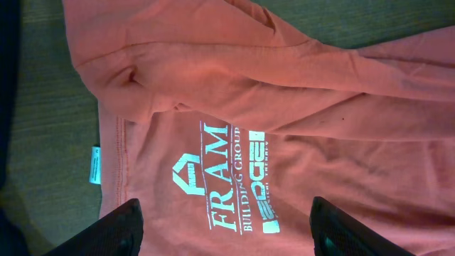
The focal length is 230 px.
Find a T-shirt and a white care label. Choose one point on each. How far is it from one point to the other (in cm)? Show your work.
T-shirt: pixel (259, 119), depth ≈ 20.8 cm
White care label: pixel (95, 166), depth ≈ 21.2 cm
Difference across the image ≈ 15.7 cm
Depth difference = 21.2 - 20.8 = 0.4 cm
Total distance = √(difference across the image² + depth difference²) = √(15.7² + 0.4²) = 15.7 cm
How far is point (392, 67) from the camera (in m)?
0.227
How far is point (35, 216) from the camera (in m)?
0.208
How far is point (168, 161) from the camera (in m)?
0.213
